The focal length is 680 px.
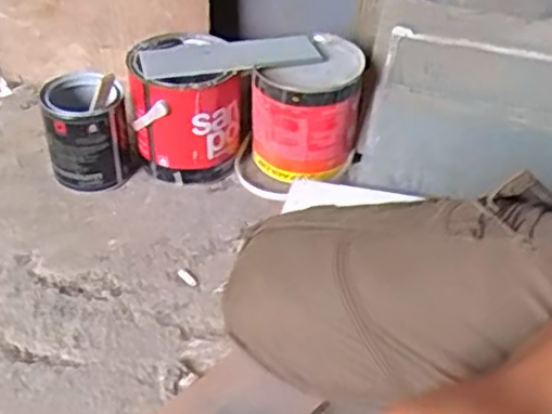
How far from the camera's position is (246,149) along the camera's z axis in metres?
1.023

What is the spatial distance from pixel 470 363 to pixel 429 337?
29mm

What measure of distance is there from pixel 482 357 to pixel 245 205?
0.555 m

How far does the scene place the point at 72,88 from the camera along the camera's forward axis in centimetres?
93.0

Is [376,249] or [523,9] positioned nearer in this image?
[376,249]

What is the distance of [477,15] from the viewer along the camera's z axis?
95.2 cm

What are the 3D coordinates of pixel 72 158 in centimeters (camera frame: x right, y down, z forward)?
(-26.9, -6.3, 91.0)

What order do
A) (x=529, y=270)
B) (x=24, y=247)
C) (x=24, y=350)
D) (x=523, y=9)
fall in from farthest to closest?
(x=523, y=9)
(x=24, y=247)
(x=24, y=350)
(x=529, y=270)

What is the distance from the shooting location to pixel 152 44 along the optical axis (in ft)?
3.172

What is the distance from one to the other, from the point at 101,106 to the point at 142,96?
0.218ft

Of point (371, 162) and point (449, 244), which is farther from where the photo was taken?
point (371, 162)

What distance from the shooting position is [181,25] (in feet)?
3.477

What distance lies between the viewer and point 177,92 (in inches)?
34.76

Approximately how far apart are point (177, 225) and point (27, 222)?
0.192 m

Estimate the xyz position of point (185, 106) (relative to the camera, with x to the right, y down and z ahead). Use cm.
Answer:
(-11.6, -12.8, 89.5)

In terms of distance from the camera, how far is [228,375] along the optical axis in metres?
0.695

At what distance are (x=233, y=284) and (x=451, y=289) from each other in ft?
0.507

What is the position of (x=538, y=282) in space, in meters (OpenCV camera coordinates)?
(0.168, 0.048, 0.435)

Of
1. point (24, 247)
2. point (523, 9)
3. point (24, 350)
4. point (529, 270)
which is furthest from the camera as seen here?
point (523, 9)

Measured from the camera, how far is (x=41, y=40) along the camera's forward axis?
110.2 centimetres

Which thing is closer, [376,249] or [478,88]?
[376,249]

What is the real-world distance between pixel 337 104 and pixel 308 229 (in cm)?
44.7

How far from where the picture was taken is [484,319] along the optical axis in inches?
16.97
